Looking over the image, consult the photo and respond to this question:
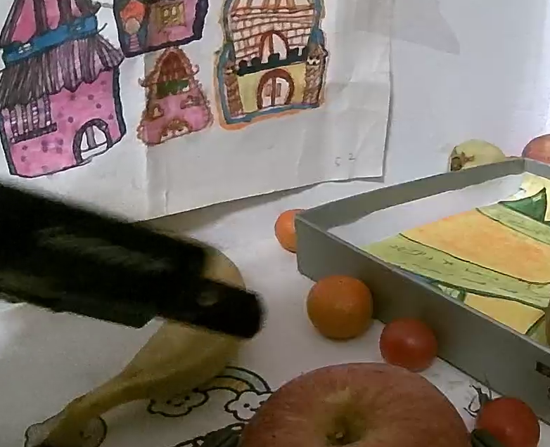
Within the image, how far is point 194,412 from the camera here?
0.696 feet

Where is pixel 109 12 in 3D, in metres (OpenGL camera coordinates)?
(-0.098, 0.125, -0.279)

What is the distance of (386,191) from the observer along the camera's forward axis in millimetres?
357

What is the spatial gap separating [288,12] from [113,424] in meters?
0.27

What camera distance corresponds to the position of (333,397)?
11.3 centimetres

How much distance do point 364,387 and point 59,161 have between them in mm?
244

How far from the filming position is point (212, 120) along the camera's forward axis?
33.3 cm

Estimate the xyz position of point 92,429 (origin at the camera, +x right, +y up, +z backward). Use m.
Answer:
(-0.081, -0.084, -0.204)

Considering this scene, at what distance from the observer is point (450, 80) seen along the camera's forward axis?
423 millimetres

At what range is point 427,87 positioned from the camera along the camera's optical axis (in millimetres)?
412

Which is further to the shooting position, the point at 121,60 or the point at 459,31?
the point at 459,31

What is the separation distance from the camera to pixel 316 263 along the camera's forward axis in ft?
1.00

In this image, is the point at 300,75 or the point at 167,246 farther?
the point at 300,75

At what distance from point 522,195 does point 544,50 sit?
0.17m

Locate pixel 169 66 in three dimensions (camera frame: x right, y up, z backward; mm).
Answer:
(-65, 97, -308)

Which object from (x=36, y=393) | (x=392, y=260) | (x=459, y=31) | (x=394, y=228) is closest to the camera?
(x=36, y=393)

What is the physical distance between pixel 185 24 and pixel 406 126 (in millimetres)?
201

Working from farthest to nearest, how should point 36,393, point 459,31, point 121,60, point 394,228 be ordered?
point 459,31 > point 394,228 > point 121,60 > point 36,393

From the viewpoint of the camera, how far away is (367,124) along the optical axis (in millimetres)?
395

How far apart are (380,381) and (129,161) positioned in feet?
0.78

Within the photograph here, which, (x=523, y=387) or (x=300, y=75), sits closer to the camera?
(x=523, y=387)

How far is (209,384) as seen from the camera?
0.750ft
